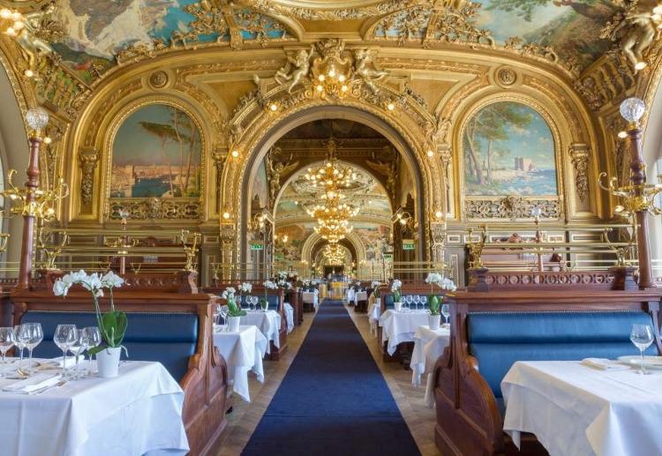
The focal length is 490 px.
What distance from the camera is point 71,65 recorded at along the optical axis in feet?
41.2

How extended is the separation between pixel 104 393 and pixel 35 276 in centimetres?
498

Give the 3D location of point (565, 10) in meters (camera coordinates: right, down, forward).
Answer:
(5.44, -5.06, 11.38)

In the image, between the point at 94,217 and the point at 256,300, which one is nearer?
the point at 256,300

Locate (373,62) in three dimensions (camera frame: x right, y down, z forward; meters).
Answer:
(1.17, -4.54, 13.42)

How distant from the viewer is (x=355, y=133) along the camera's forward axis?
20.2 meters

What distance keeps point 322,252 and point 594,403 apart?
50432 mm

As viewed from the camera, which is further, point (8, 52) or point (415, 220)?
point (415, 220)

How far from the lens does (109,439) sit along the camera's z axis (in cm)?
241

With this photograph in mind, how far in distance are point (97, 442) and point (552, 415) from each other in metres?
2.23

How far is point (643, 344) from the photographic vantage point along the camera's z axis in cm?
260

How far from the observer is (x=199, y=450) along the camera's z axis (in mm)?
3615

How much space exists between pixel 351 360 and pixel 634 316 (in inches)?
218

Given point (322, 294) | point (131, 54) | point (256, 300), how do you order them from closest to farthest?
point (256, 300), point (131, 54), point (322, 294)

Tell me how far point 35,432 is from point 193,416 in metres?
1.53

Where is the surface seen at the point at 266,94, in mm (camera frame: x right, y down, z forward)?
(-1791, -3680, 13531)

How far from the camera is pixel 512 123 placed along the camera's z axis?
45.0 ft

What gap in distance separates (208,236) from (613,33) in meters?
11.0

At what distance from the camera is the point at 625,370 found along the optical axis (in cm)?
261

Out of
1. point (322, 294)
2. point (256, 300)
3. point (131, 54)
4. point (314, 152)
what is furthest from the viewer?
point (322, 294)

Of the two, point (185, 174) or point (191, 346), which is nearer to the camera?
point (191, 346)

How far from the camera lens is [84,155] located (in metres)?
13.3

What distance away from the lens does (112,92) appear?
44.7ft
